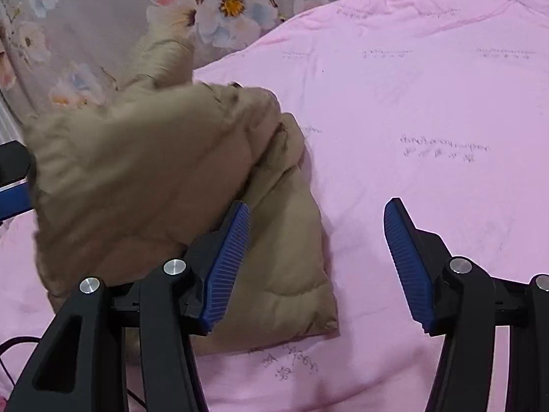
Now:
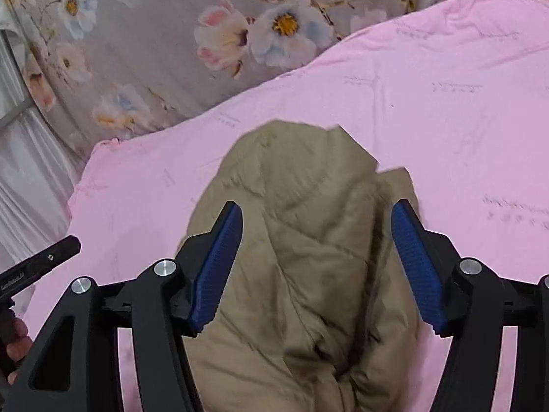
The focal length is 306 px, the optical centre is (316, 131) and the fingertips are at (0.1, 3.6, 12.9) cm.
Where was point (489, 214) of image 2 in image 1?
[406, 151]
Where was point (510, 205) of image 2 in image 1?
[429, 142]
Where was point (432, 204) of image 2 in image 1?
[347, 146]
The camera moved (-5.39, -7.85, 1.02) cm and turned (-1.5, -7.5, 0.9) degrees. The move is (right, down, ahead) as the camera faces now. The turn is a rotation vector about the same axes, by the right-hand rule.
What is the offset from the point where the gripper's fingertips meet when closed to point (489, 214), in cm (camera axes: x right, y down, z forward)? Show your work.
In image 1: (406, 151)
Lens distortion: too large to triangulate
Depth by eye ~ 28.0 cm
Right of the camera ~ 18.5 cm
Down from the camera ~ 8.9 cm
From the fingertips = (right, down, depth) - fingertips = (18.5, 8.9, 28.0) - (0.1, 3.6, 12.9) = (18.4, 5.3, 15.1) cm
Would the fingertips close on that exact spot? no
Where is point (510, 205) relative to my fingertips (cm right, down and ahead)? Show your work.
In image 1: (429, 142)
Lens distortion: too large to triangulate
Depth by eye ~ 27.4 cm
Right of the camera ~ 20.9 cm
Down from the camera ~ 8.0 cm
From the fingertips = (right, down, depth) - fingertips = (20.9, 8.0, 27.4) - (0.1, 3.6, 12.9) = (20.8, 4.4, 14.5) cm
Would the fingertips close on that exact spot? no
